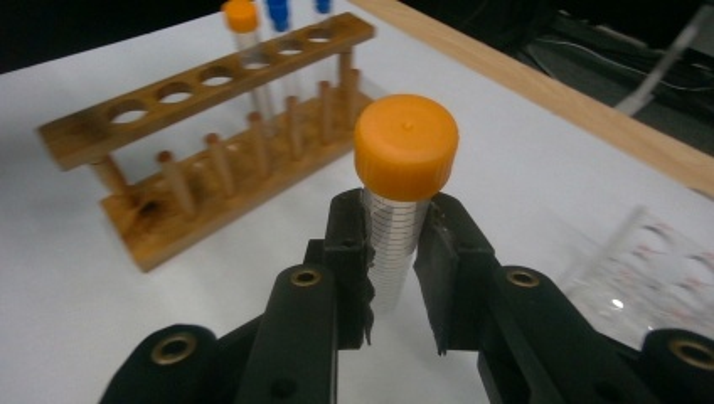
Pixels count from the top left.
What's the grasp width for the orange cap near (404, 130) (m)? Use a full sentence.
To fit around the orange cap near (404, 130), the fingers should spread 0.016 meters.

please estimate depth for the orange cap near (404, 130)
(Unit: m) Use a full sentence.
The distance from the camera to the orange cap near (404, 130) is 0.057 meters.

